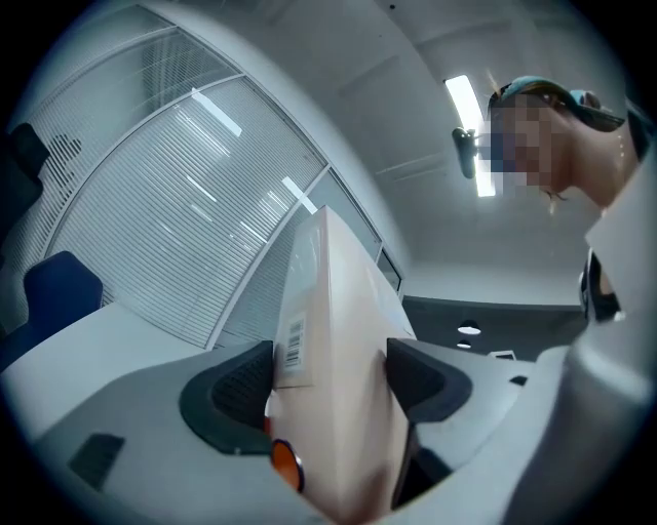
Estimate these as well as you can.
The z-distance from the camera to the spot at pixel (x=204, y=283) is 67.5 centimeters.
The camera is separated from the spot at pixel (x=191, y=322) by 61.3 centimeters.
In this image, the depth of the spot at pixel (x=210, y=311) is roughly 69.0 centimeters.
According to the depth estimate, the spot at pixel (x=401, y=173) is 194.9 centimeters from the camera.
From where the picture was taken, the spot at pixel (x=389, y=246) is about 200.3 centimeters away.
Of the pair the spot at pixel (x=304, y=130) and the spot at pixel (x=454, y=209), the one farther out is the spot at pixel (x=454, y=209).
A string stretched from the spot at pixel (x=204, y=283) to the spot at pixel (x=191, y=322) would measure 22.1 centimeters.
